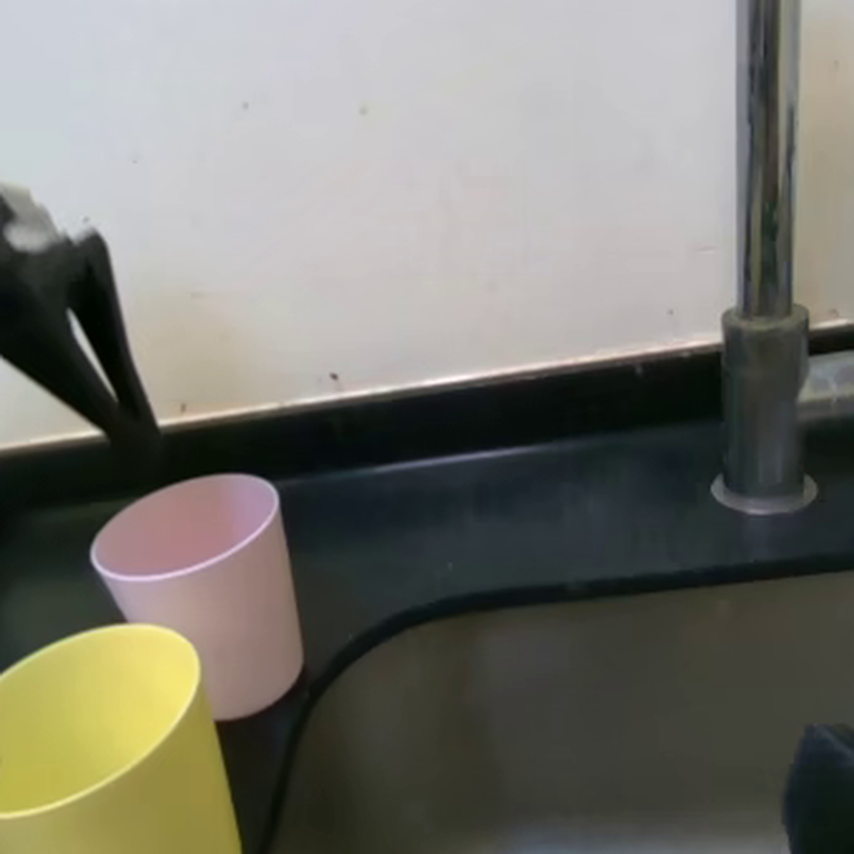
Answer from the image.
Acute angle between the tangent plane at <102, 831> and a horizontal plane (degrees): 86
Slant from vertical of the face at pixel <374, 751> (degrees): 7
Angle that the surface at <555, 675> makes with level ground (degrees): 84
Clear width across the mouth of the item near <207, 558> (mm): 67
